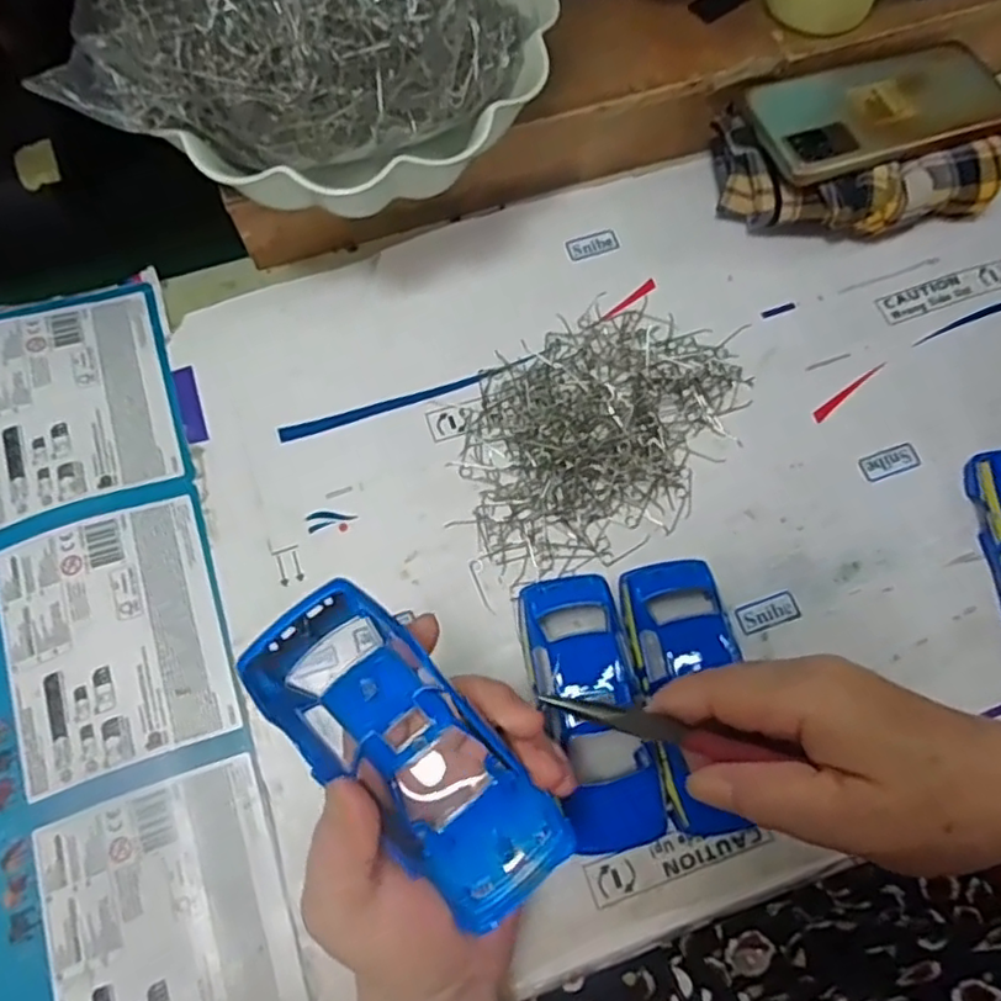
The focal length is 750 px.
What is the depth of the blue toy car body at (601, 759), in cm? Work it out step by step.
Edge pixels: (556, 577), (628, 849)
True span ≈ 13.6 cm
Span in pixels = √((628 - 556)² + (849 - 577)²) = 281 px
Depth = focal length · true span / span in pixels = 750 · 13.6 / 281 = 36.3 cm
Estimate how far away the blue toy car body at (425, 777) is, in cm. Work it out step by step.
Edge pixels: (280, 616), (530, 897)
True span ≈ 13.8 cm
Span in pixels = √((530 - 280)² + (897 - 616)²) = 376 px
Depth = focal length · true span / span in pixels = 750 · 13.8 / 376 = 27.5 cm
